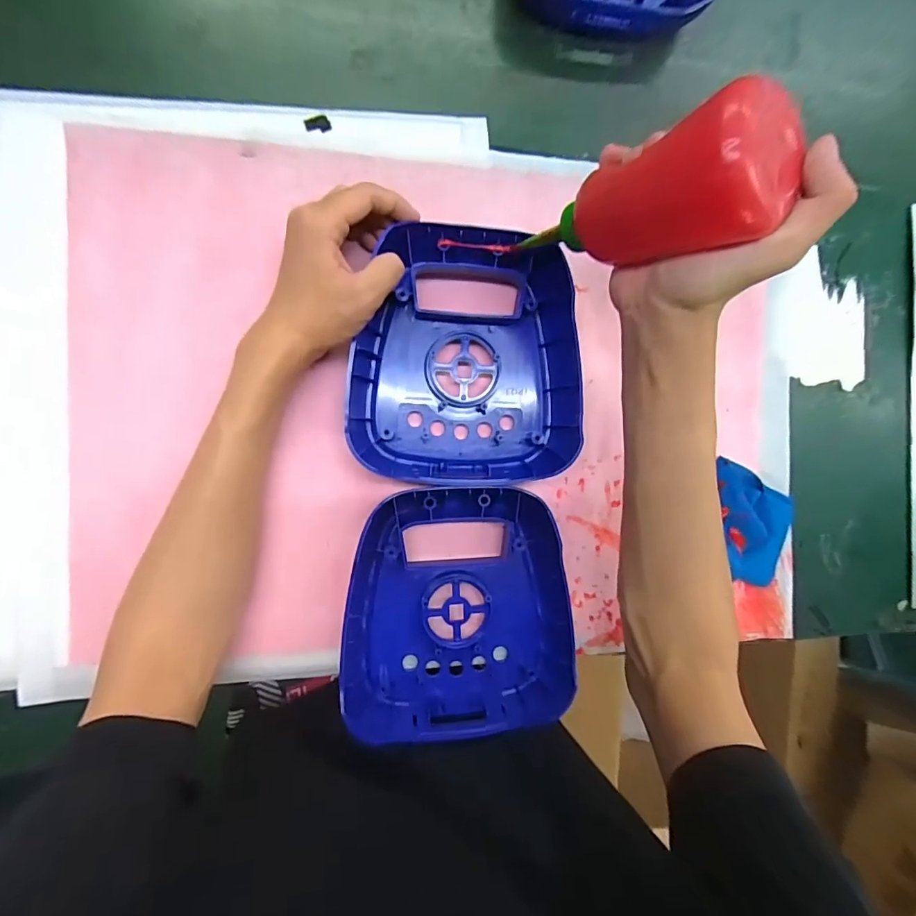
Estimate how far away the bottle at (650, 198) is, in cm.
25.0
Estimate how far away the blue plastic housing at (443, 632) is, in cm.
35.2
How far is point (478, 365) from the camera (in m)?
0.33
